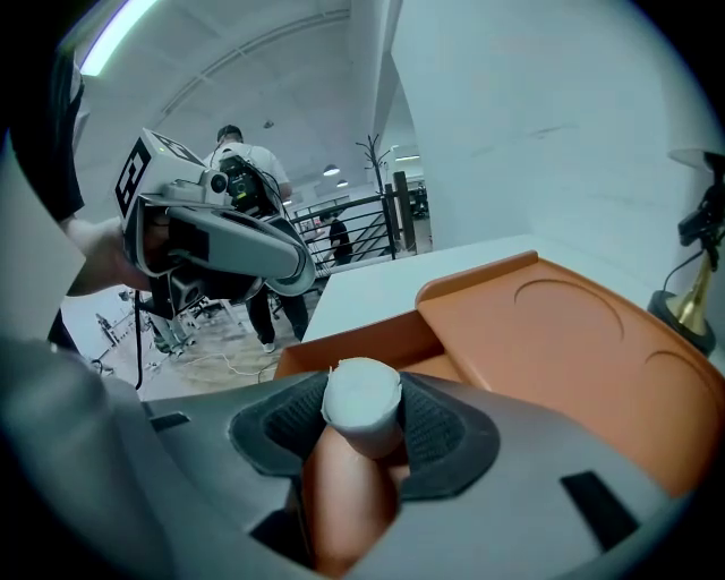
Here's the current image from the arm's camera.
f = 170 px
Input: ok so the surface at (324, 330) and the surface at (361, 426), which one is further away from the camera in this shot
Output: The surface at (324, 330) sits farther back.
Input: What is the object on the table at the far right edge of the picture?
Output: A lamp with a brass-coloured base
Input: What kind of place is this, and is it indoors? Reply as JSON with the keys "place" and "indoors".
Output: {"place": "large open workspace", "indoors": true}
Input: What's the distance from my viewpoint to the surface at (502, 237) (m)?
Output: 0.529 m from the camera.
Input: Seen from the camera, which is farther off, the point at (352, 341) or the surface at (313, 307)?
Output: The surface at (313, 307) is further.
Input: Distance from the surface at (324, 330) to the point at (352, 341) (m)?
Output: I get 0.123 m.
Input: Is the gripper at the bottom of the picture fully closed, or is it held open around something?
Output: Held partly open around something
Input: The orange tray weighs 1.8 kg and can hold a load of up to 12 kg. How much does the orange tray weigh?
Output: 1.8 kg
